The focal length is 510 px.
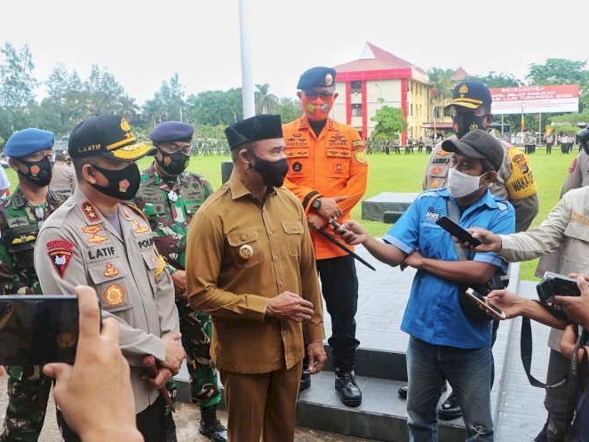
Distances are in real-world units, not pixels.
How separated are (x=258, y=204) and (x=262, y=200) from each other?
5 cm

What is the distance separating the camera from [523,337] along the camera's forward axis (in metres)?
2.31

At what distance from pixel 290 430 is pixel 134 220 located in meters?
1.36

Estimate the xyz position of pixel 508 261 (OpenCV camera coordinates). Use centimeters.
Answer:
(110, 21, 263)

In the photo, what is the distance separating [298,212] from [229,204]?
0.41m

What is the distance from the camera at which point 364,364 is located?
4087 millimetres

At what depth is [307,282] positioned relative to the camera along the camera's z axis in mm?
2847

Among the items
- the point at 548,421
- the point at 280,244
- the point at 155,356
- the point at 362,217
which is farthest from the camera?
the point at 362,217

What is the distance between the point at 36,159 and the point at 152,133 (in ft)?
2.51

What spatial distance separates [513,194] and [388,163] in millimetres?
27536

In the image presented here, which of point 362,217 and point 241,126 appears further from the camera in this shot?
point 362,217

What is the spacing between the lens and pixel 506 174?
346 centimetres

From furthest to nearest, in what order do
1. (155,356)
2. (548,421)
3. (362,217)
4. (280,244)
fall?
(362,217) > (548,421) > (280,244) > (155,356)

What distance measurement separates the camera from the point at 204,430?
366 centimetres

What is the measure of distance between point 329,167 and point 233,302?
162 centimetres

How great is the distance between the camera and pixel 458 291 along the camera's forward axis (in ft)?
8.59

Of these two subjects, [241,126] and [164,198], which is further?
[164,198]

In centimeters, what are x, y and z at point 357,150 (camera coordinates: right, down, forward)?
(47, -52, 383)

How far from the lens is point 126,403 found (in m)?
0.95

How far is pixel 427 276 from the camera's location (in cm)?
271

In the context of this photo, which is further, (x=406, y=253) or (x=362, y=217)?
(x=362, y=217)

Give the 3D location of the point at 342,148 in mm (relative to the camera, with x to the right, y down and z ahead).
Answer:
(352, -534, 3765)

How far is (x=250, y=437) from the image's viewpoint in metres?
2.59
